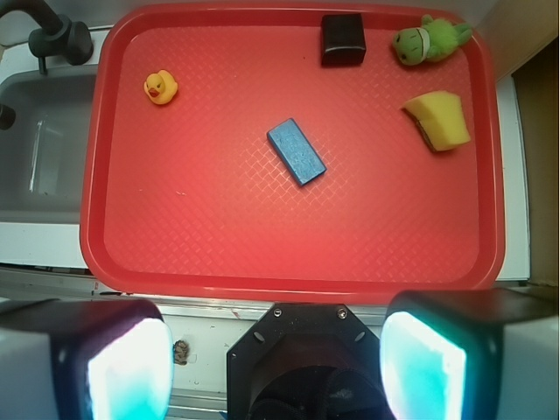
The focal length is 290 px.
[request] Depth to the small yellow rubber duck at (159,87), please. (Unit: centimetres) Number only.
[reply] 28.1
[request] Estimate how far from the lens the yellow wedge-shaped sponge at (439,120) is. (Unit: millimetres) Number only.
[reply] 258
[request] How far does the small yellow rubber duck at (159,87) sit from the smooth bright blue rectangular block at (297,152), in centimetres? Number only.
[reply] 15.1
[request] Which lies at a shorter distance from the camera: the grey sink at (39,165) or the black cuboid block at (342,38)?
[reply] black cuboid block
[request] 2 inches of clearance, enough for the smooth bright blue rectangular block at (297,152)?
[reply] yes
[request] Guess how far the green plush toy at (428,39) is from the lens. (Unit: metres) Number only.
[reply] 0.266
